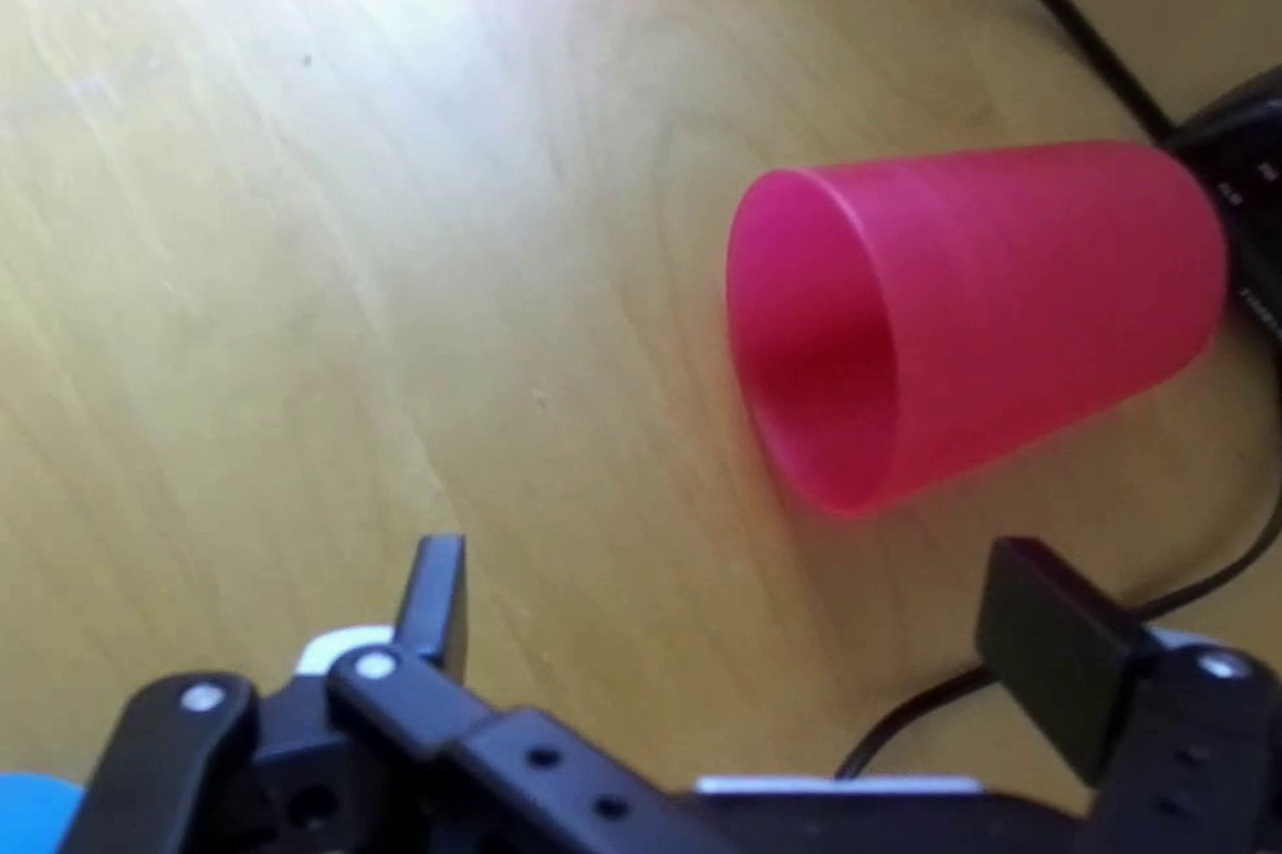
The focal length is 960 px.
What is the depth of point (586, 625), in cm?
23.8
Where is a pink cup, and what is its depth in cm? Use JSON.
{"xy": [976, 291], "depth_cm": 17.6}
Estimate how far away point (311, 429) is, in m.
0.240
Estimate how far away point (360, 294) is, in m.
0.244
